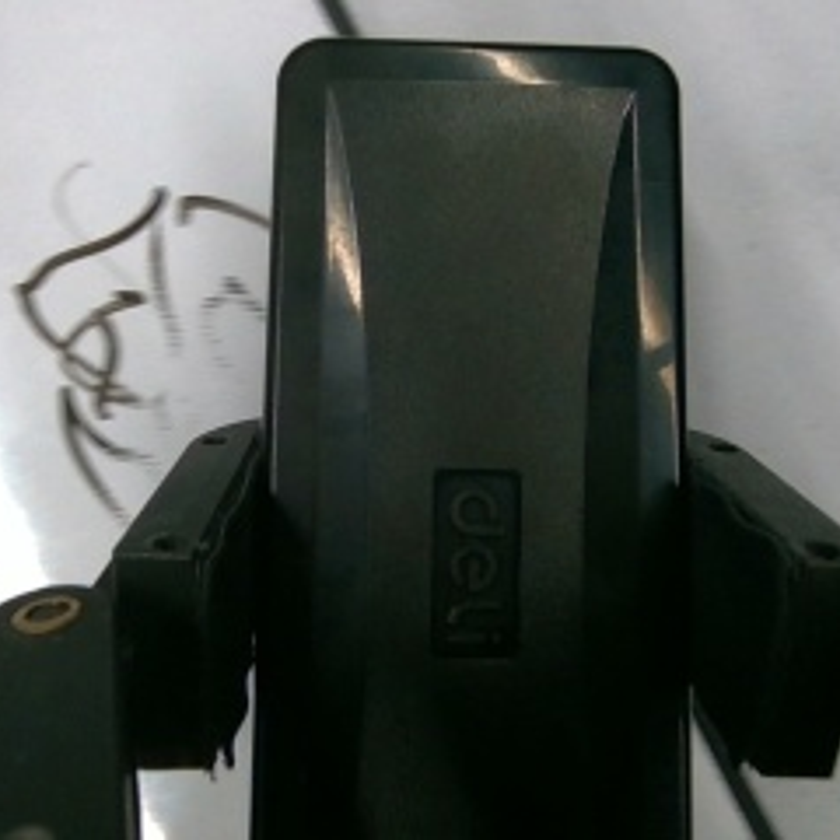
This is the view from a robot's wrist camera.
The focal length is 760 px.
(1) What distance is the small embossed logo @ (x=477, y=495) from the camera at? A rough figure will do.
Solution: 3 in.
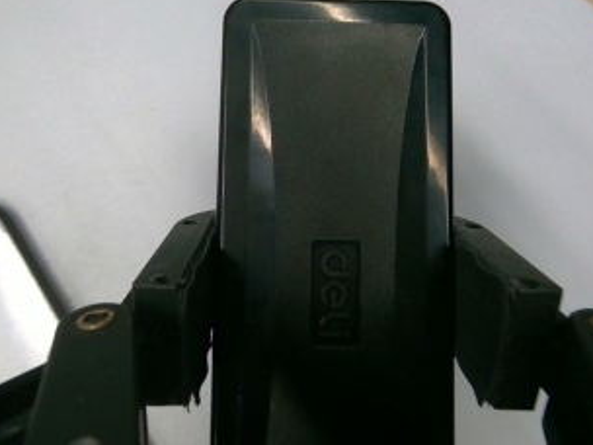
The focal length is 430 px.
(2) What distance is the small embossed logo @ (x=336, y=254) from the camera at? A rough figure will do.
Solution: 3 in.
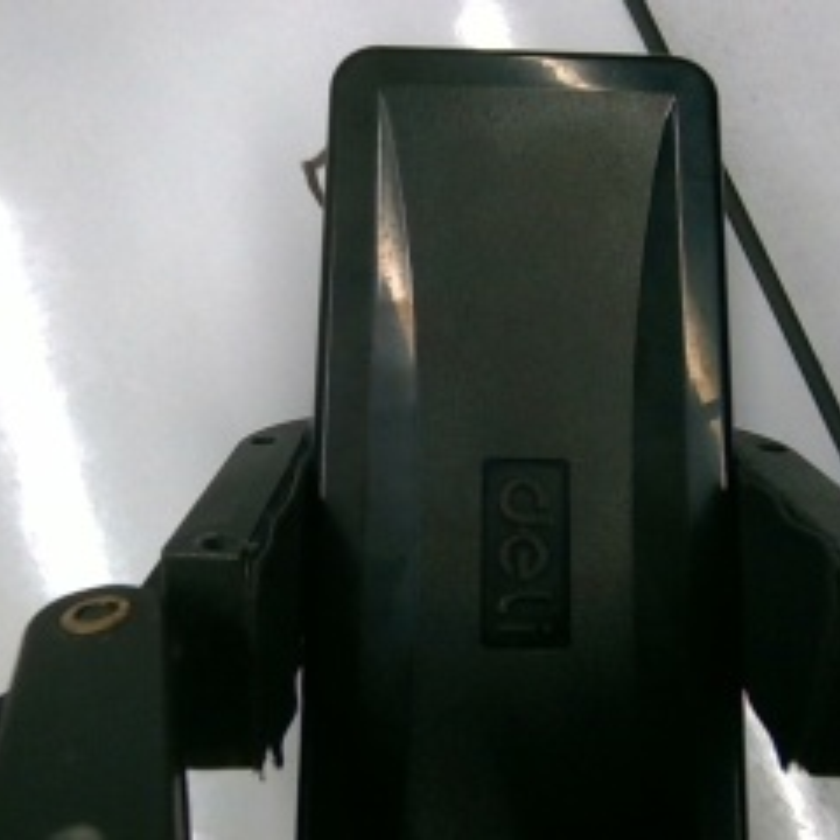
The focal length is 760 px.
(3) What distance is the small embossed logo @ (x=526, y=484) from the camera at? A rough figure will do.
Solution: 3 in.
